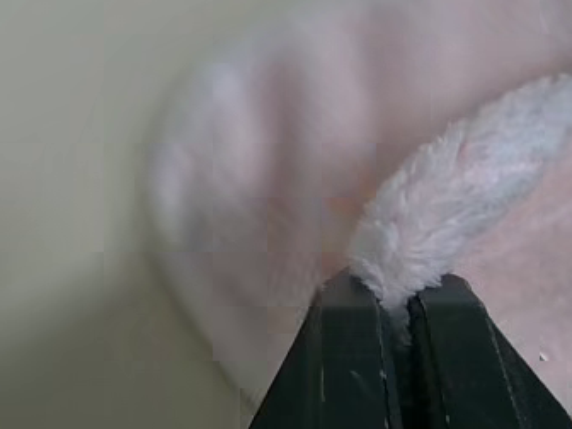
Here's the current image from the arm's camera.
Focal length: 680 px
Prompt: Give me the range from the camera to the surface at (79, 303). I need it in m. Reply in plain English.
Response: The surface at (79, 303) sits 0.155 meters from the camera.

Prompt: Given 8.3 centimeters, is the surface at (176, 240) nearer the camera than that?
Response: no

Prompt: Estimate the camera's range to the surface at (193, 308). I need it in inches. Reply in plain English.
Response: From where the picture was taken, the surface at (193, 308) is about 6.1 inches away.

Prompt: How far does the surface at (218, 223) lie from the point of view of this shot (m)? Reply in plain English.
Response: The surface at (218, 223) appears at a camera distance of 0.166 meters.

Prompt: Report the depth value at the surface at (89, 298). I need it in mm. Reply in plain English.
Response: Relative to the camera, the surface at (89, 298) sits at a depth of 156 millimeters.

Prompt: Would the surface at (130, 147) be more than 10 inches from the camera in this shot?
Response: no

